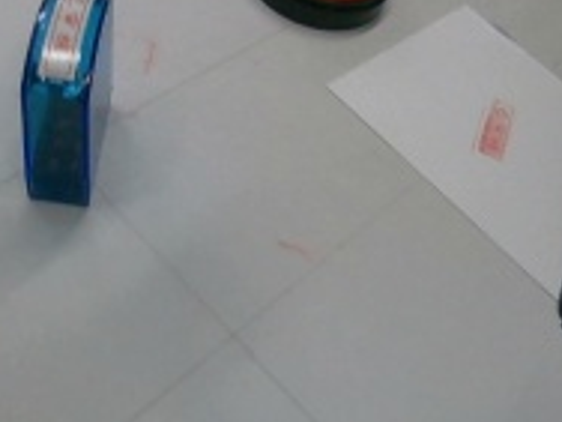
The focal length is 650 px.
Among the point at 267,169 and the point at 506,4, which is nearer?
the point at 267,169

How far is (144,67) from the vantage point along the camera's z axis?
26.1 centimetres

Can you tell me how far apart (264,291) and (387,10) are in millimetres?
169

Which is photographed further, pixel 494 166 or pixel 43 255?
pixel 494 166

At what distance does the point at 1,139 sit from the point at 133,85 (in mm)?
56

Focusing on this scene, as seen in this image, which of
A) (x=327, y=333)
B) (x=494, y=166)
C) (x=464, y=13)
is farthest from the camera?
(x=464, y=13)

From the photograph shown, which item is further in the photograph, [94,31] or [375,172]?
[375,172]

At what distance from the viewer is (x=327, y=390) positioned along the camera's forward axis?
0.205 metres

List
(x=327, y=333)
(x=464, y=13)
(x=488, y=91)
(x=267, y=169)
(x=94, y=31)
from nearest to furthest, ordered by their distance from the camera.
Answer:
(x=94, y=31), (x=327, y=333), (x=267, y=169), (x=488, y=91), (x=464, y=13)

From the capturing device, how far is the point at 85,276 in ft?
0.668

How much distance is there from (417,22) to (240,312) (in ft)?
0.597

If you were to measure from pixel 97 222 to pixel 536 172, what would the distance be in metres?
0.184

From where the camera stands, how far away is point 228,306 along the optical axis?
0.694 ft

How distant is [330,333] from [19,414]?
10.1 cm

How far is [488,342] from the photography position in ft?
0.761

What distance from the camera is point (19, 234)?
0.673 feet

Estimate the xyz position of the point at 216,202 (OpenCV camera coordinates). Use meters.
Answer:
(-0.024, -0.003, 0.234)

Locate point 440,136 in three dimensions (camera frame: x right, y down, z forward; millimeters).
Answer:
(66, -31, 283)

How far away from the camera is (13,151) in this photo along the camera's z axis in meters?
0.223

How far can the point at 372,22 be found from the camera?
31.3cm

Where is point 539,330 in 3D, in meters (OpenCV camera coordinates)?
(0.092, 0.043, 0.240)

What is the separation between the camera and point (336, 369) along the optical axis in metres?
0.210

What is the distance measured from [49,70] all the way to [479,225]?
0.169 metres
